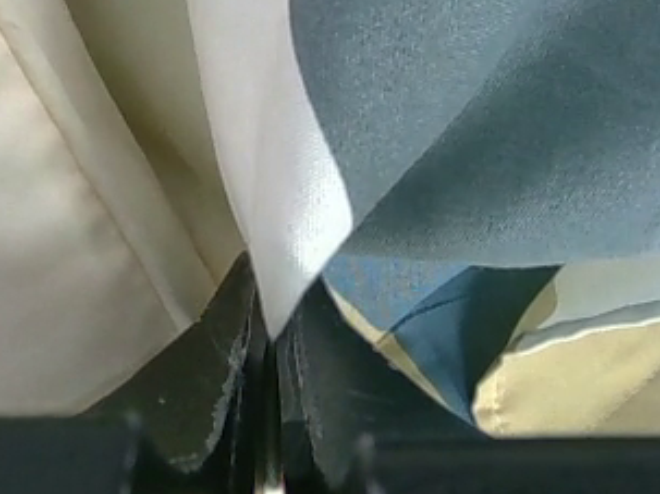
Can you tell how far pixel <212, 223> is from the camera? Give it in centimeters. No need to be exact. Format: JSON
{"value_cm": 15}
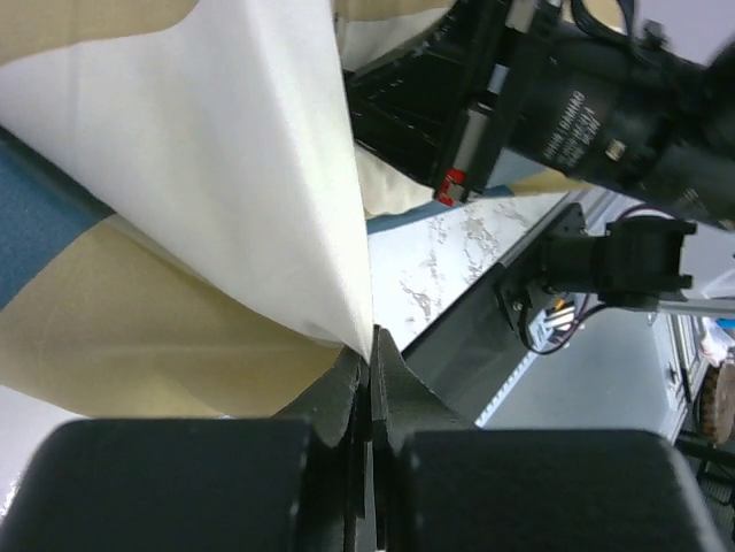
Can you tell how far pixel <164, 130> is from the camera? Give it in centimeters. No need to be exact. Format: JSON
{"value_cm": 18}
